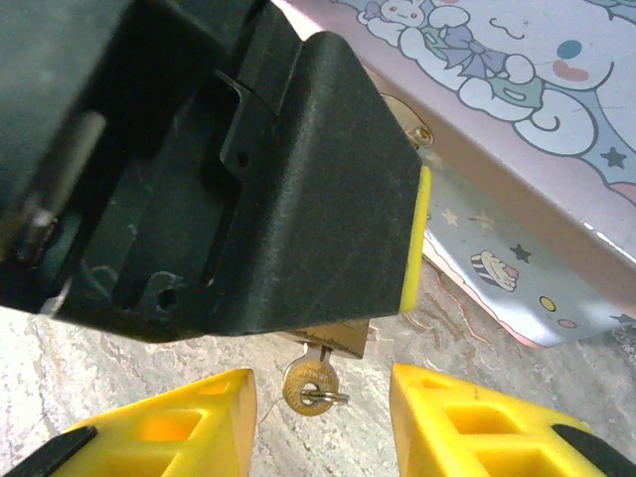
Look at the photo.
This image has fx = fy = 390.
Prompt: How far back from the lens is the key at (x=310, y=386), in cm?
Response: 9

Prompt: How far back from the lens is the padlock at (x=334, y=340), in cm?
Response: 10

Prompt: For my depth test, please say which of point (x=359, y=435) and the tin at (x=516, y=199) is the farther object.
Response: point (x=359, y=435)

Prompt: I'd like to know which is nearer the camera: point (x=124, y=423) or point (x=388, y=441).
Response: point (x=124, y=423)

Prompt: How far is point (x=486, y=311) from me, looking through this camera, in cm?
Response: 16

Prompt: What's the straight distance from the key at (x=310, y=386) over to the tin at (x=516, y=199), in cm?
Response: 7

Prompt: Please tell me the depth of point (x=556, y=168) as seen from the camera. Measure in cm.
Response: 10

